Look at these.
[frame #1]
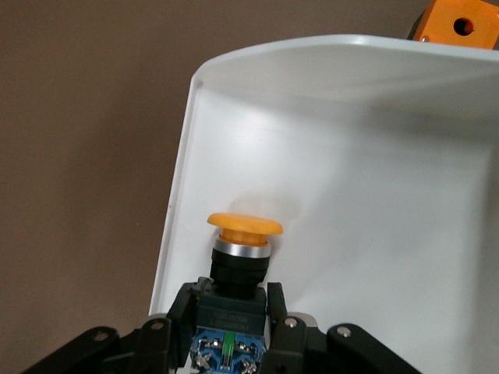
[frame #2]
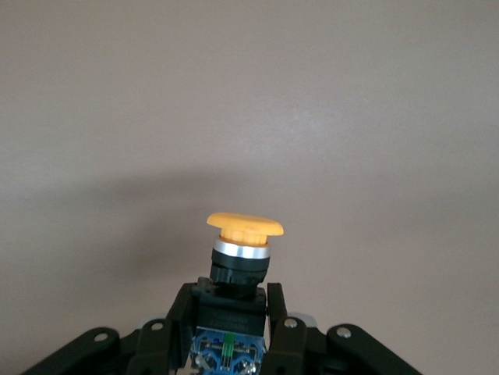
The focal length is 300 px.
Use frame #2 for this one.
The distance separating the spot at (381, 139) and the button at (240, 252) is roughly 296 millimeters.
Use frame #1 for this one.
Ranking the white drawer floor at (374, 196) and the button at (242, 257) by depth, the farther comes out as the white drawer floor.
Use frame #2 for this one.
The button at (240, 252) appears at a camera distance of 144 millimeters.
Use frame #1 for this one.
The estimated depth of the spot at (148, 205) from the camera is 392 millimeters.
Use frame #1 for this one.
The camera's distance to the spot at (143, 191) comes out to 394 millimeters.
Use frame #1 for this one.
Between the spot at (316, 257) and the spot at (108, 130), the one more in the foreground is the spot at (316, 257).
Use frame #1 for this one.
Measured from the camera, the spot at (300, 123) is 178 millimeters away.
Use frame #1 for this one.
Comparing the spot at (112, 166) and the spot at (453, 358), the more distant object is the spot at (112, 166).
